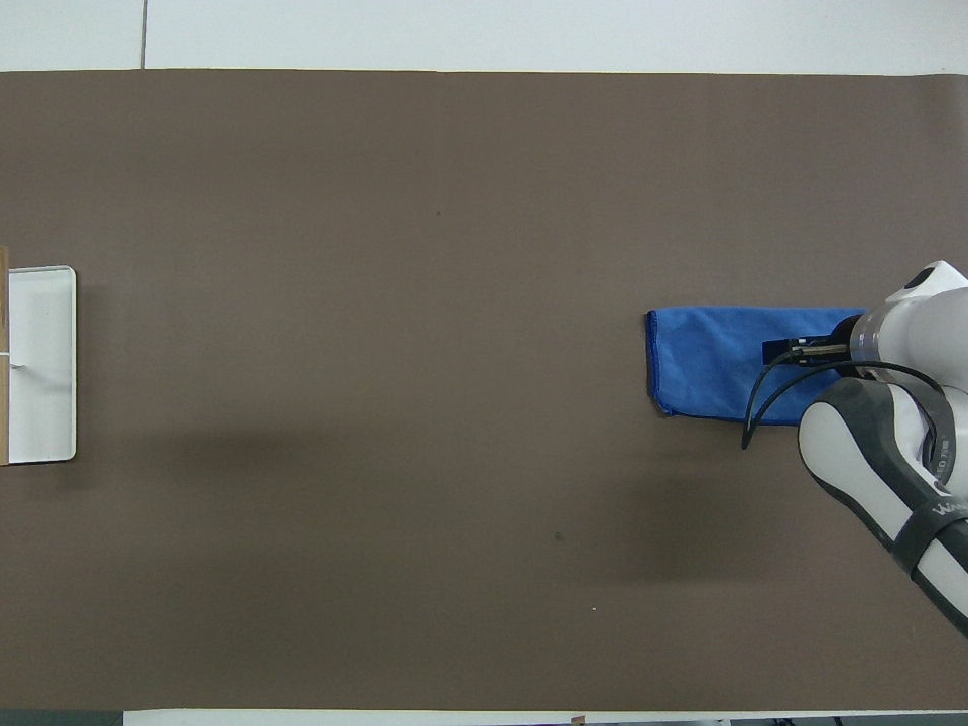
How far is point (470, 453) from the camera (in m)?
0.84
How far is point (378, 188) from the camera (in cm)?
88.3
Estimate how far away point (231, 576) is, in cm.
83.4
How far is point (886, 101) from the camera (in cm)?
89.4
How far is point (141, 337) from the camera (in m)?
0.85
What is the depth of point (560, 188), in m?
0.88
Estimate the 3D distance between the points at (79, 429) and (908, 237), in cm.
106.2
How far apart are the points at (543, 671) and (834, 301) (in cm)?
57.9
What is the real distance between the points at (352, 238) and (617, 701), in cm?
64.6
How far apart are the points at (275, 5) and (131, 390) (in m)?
0.54
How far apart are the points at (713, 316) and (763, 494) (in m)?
0.23
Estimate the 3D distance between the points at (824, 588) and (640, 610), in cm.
22.1
